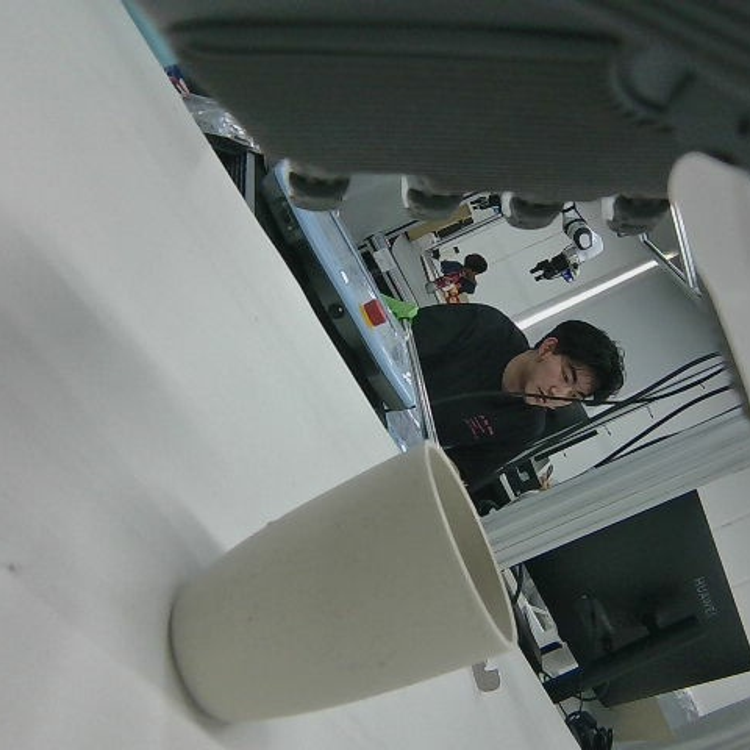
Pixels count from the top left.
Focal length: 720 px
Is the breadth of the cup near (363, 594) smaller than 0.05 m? No
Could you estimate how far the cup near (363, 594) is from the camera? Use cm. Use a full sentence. In camera coordinates, the cup near (363, 594) has a depth of 22 cm.
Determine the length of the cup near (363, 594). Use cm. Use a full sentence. Physically, the cup near (363, 594) is about 12 cm in length.
